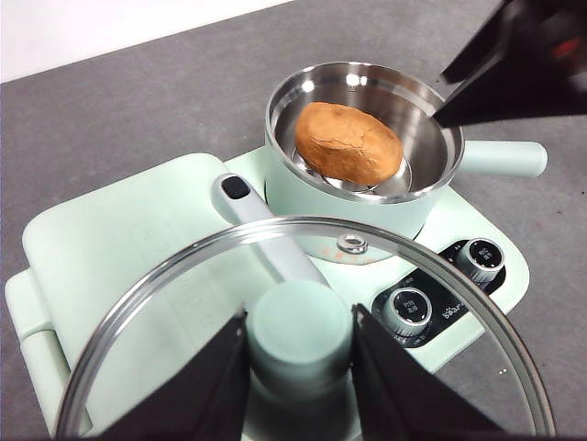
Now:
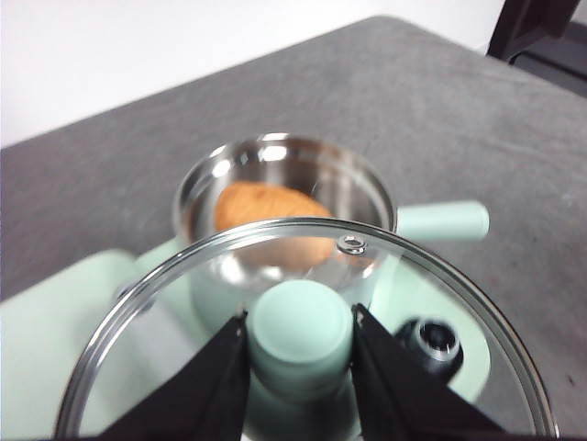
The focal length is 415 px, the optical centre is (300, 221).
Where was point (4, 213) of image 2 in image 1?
[93, 117]
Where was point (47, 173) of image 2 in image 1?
[129, 85]
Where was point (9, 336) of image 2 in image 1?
[123, 211]
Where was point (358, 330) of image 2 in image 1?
on the gripper
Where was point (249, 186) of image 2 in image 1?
[330, 106]
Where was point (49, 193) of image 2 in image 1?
[132, 103]
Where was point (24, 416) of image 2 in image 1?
[140, 271]
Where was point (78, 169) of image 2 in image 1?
[157, 84]
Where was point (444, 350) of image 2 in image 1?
[489, 268]
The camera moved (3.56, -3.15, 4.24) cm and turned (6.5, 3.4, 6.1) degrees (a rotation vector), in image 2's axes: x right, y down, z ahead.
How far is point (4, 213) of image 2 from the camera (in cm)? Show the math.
Match in image 1: (93, 117)
Lens distortion: small
With the camera's turn undone = (93, 117) rotated by (-6.5, -3.4, -6.1) degrees = (58, 187)
Disparity in x = 58 - 4 = 54 px
Pixels from centre = 58 - 300 = -242 px
Depth = (focal length * move right - pixels from centre * move ahead) / disparity = (415 * 3.56 - (-242) * 4.24) / 54 = (1477.4 - (-1026.08)) / 54 = 2503.48 / 54 = 46.4 cm
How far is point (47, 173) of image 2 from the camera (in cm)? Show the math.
Match in image 1: (129, 85)
Lens distortion: small
With the camera's turn undone = (129, 85) rotated by (-6.5, -3.4, -6.1) degrees = (94, 152)
Disparity in x = 94 - 47 = 47 px
Pixels from centre = 94 - 300 = -206 px
Depth = (focal length * move right - pixels from centre * move ahead) / disparity = (415 * 3.56 - (-206) * 4.24) / 47 = (1477.4 - (-873.44)) / 47 = 2350.84 / 47 = 50.0 cm
